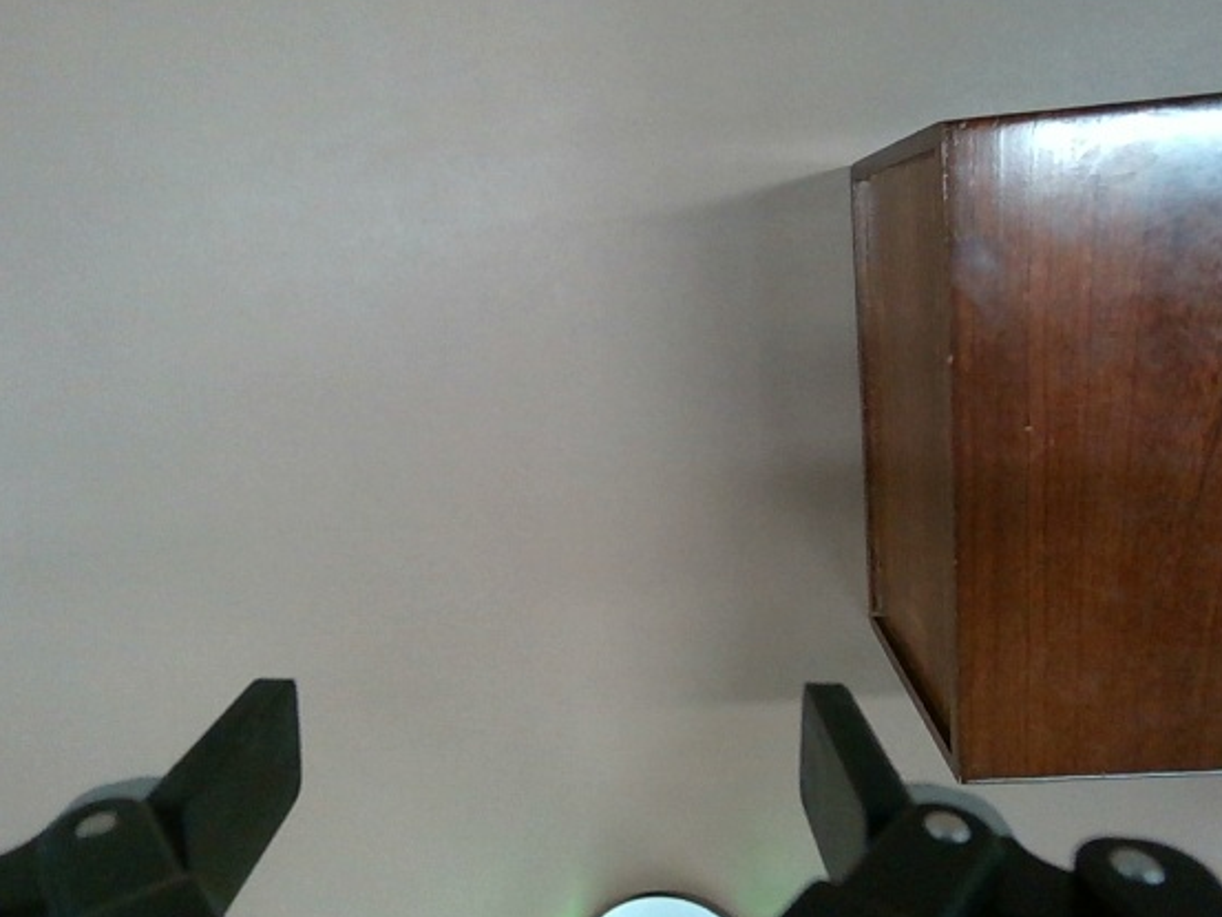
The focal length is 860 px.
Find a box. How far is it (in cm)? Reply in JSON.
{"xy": [1079, 279], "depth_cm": 40.7}
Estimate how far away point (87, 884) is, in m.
0.099
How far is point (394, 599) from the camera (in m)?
0.684
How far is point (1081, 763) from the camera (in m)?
0.446
